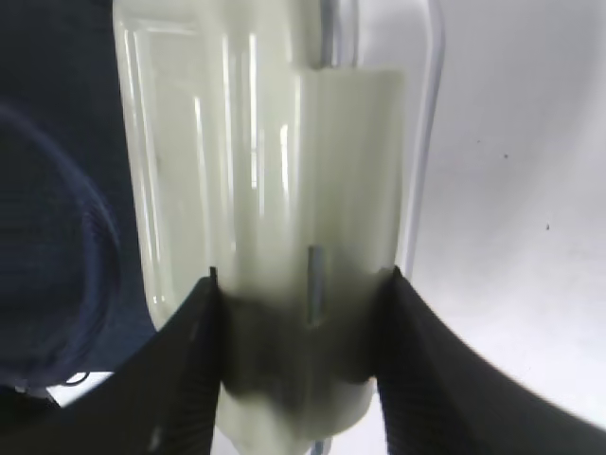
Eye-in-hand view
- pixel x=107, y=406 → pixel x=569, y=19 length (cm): 21.9
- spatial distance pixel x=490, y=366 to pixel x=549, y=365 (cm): 14.0
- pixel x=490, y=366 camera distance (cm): 7.9
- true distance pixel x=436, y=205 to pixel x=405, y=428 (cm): 15.8
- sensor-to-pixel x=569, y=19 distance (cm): 19.7
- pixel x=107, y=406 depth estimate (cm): 6.6
